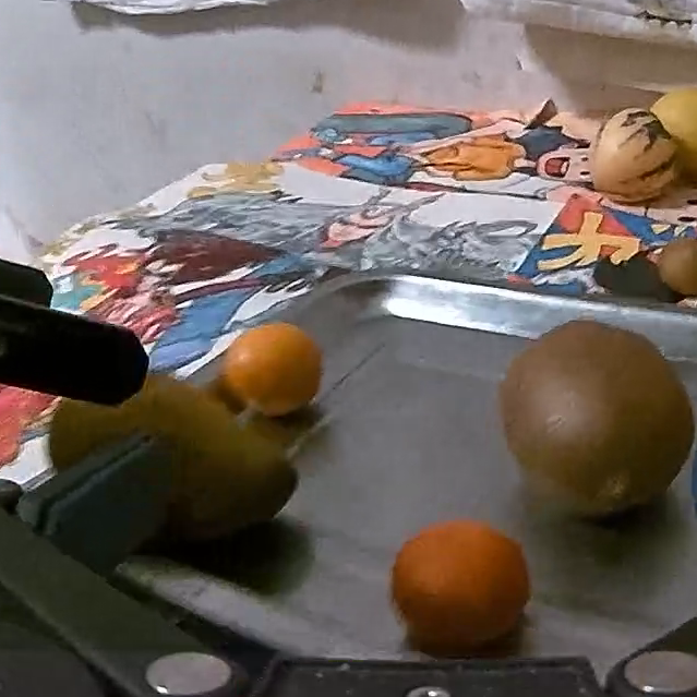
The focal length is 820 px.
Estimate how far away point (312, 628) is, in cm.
18.0
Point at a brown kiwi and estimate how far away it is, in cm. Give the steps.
Location: (592, 408)
Edge pixels: (520, 464), (674, 372)
Apparent size = √((674 - 520)² + (464 - 372)²) = 179 px
Real size ≈ 5.2 cm
Depth = focal length × real size / apparent size = 820 × 5.2 / 179 = 23.8 cm
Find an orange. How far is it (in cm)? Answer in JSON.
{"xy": [459, 580], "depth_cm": 18.0}
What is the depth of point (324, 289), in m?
0.36
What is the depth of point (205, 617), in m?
0.19
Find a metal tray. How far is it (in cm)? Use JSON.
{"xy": [405, 447], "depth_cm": 27.4}
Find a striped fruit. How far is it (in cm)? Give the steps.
Location: (635, 147)
Edge pixels: (633, 108), (633, 202)
Apparent size = 202 - 108 = 94 px
Real size ≈ 5.3 cm
Depth = focal length × real size / apparent size = 820 × 5.3 / 94 = 46.2 cm
